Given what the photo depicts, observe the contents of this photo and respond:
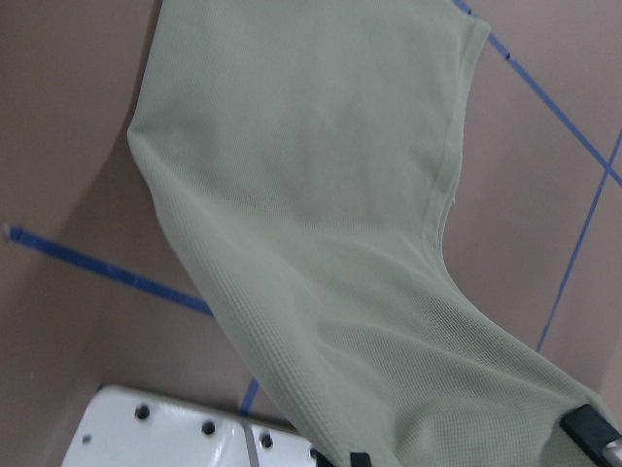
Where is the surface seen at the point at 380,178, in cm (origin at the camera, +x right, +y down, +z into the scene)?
(7.1, -5.9, 46.7)

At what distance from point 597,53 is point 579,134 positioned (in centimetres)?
11.4

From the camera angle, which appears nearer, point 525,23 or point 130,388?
point 130,388

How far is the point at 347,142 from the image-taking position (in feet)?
1.448

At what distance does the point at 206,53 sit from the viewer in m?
0.362

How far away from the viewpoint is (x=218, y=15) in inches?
14.28

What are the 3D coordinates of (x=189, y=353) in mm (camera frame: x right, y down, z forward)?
(-106, 102, 392)

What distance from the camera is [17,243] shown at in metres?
0.321

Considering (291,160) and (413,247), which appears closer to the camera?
(291,160)

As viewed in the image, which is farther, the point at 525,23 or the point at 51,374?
the point at 525,23

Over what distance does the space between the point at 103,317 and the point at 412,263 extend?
1.013 ft

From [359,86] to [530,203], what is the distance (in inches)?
11.98

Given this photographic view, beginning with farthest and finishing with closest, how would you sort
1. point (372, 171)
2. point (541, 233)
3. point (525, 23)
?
point (541, 233), point (525, 23), point (372, 171)

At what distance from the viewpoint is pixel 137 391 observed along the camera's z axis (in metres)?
0.371

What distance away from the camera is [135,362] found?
1.215 feet

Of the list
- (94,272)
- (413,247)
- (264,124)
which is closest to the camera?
(94,272)

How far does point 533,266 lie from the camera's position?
61.3 cm

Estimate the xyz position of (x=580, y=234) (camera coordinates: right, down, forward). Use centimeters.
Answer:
(39.2, -0.2, 65.6)

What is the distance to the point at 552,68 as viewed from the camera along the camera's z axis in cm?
57.8

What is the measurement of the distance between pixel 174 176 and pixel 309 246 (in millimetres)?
142

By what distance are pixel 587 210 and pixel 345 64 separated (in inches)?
17.87

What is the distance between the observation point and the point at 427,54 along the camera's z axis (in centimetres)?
46.7

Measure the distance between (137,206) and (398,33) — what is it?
11.80 inches
